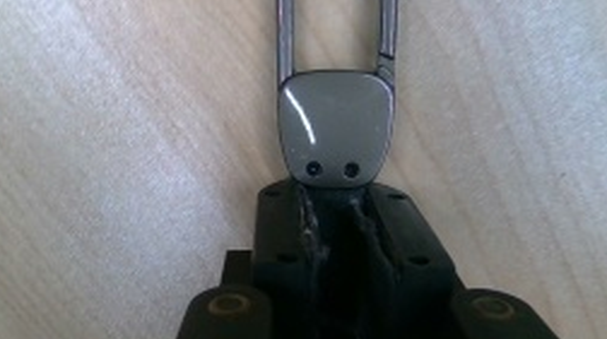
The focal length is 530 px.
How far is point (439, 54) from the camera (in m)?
0.10
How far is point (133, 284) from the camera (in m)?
0.11
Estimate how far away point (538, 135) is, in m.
0.10
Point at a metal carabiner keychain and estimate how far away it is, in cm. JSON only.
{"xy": [333, 102], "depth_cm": 8.3}
